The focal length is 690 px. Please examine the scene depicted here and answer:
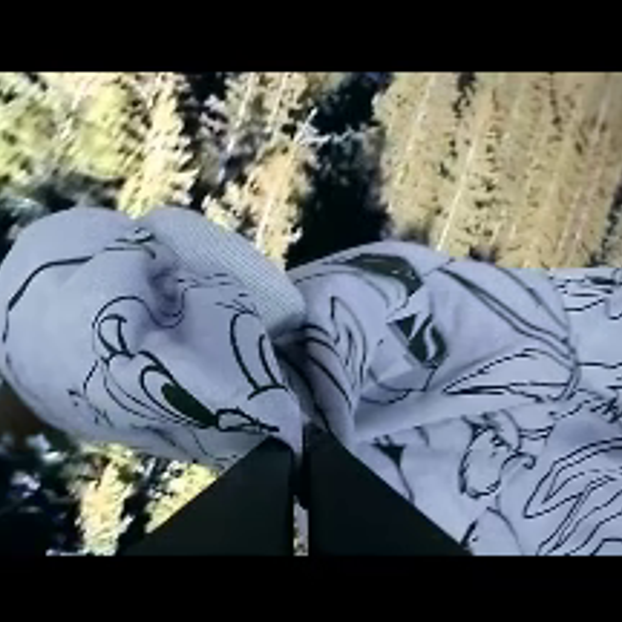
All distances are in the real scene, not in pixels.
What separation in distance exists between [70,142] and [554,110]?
11.75 inches

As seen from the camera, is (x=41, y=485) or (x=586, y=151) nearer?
(x=41, y=485)

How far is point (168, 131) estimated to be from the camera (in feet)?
1.131

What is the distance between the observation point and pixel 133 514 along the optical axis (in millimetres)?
346

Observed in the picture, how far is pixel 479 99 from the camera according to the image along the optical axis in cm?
42.2

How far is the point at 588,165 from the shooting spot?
1.517ft

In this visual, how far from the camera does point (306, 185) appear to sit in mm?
379

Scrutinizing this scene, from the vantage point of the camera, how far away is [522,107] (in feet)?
1.426

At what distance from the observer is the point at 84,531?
336 millimetres

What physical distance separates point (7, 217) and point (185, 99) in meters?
0.105

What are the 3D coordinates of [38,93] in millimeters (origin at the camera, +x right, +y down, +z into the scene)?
(-126, -101, 318)

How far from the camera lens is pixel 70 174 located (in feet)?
1.069

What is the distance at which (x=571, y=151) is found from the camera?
455 mm

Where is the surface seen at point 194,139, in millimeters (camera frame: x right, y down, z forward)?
(-59, -87, 350)

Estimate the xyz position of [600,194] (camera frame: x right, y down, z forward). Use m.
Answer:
(0.192, -0.078, 0.468)

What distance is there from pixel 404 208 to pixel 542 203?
0.339 feet

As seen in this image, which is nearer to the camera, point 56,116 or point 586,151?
point 56,116

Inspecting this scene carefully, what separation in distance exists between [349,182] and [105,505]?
0.215 m

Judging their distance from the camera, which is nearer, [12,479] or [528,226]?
[12,479]

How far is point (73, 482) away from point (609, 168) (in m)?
0.387

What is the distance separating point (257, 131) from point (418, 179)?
0.102 m
